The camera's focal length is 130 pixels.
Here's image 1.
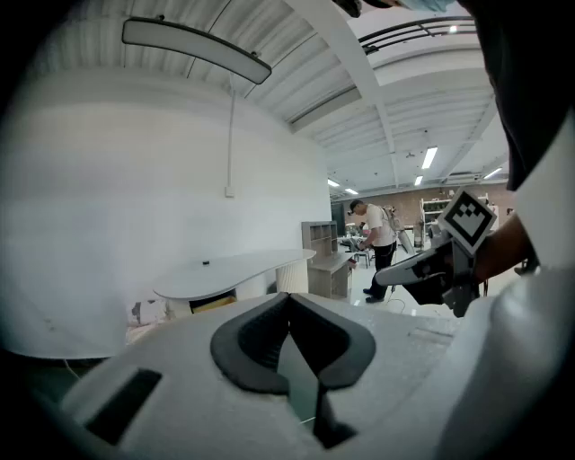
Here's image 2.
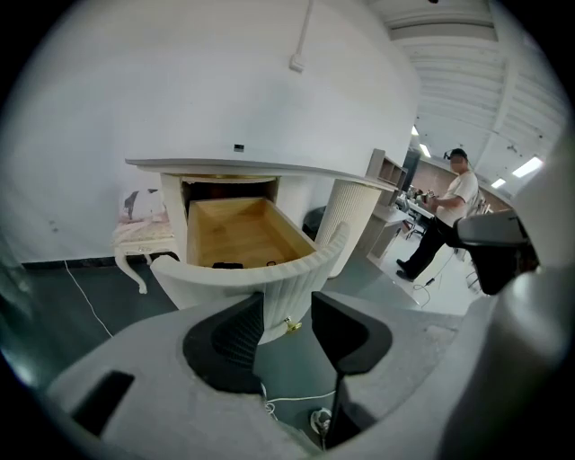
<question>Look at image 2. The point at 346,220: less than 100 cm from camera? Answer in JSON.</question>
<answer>{"result": true}</answer>
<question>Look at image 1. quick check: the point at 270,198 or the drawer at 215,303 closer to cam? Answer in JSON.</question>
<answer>{"result": "drawer at 215,303"}</answer>
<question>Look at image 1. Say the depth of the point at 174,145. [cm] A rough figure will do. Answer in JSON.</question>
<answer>{"result_cm": 81}</answer>
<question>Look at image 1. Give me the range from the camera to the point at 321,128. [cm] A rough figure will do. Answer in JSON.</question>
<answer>{"result_cm": 209}</answer>
